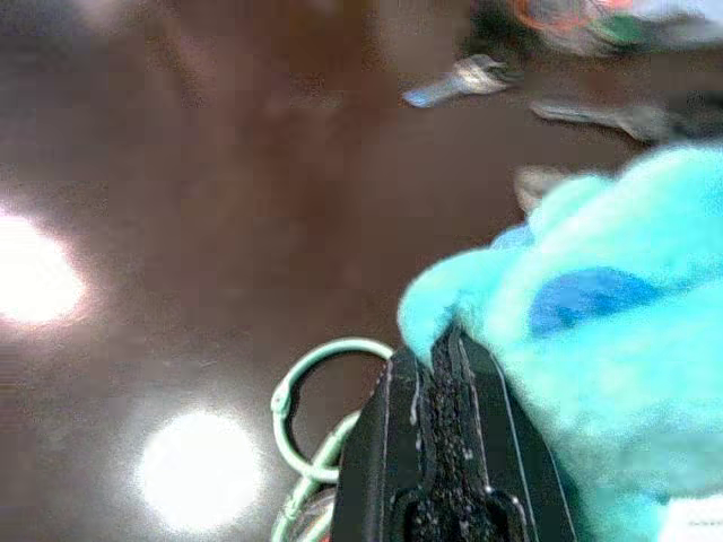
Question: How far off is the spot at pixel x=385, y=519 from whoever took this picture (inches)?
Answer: 2.5

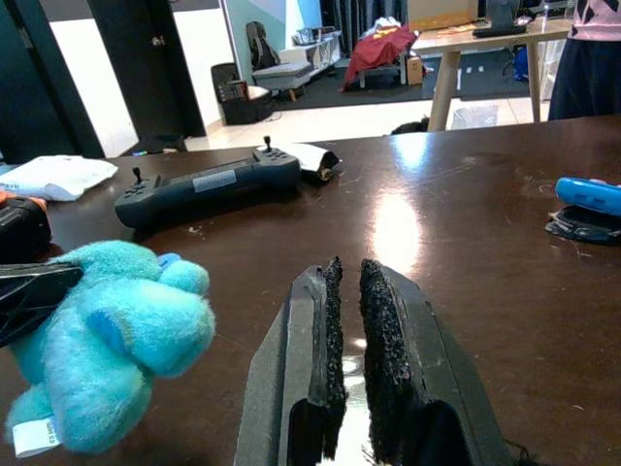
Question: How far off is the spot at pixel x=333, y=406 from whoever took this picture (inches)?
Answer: 2.6

